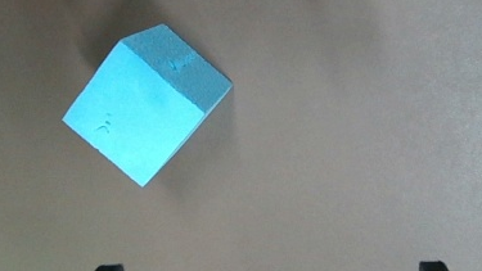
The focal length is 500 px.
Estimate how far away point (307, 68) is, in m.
0.31
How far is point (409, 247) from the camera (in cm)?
32.9
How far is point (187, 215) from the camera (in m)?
0.34
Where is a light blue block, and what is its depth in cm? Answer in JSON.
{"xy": [147, 104], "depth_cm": 26.0}
